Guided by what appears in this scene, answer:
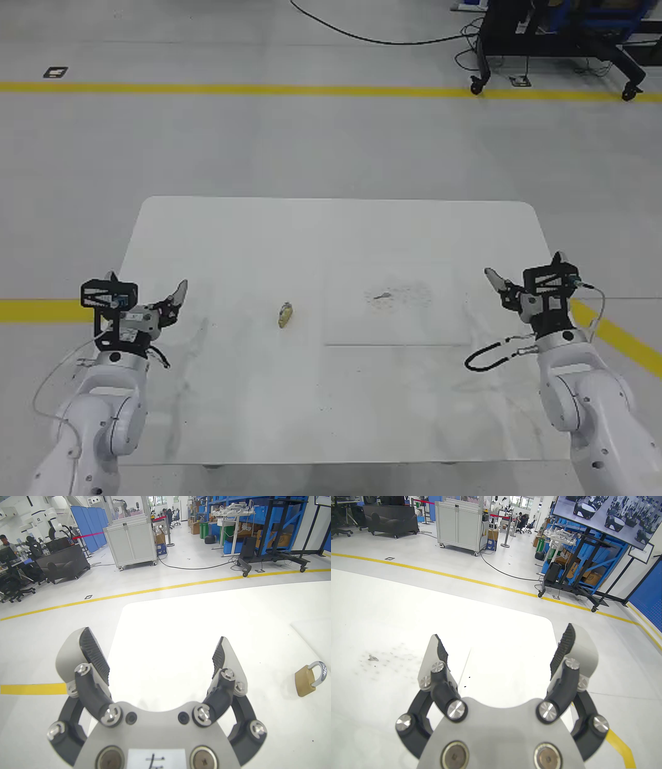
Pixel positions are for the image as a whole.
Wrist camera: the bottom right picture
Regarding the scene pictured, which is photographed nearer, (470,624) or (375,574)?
(470,624)

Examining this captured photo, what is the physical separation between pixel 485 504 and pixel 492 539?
98.0cm

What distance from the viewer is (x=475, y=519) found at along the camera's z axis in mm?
2509

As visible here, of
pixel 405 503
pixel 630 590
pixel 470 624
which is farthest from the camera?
pixel 405 503

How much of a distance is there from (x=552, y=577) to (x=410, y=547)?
2969mm

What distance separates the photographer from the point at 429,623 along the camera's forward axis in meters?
0.33

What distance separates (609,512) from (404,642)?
2393 millimetres

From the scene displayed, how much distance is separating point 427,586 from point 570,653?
196.4cm

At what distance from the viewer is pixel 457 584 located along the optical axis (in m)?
1.85

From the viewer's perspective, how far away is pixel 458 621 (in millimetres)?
355

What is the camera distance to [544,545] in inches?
156.93

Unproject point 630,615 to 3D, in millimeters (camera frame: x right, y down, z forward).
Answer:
(2448, -170, 2176)

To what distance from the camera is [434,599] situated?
401 millimetres

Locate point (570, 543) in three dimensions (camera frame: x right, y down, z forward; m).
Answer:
(1.352, -1.528, 2.269)

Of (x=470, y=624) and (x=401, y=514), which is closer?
(x=470, y=624)

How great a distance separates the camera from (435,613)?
0.36 metres

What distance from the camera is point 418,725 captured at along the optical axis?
6.3cm

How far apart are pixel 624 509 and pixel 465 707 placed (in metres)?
2.47

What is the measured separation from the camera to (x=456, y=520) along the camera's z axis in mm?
2527

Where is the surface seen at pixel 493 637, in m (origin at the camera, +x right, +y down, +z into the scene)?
(-0.012, 0.031, 0.339)

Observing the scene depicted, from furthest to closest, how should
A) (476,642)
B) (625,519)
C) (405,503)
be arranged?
(405,503) → (625,519) → (476,642)

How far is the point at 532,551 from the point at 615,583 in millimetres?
2958

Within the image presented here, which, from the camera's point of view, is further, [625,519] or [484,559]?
[484,559]
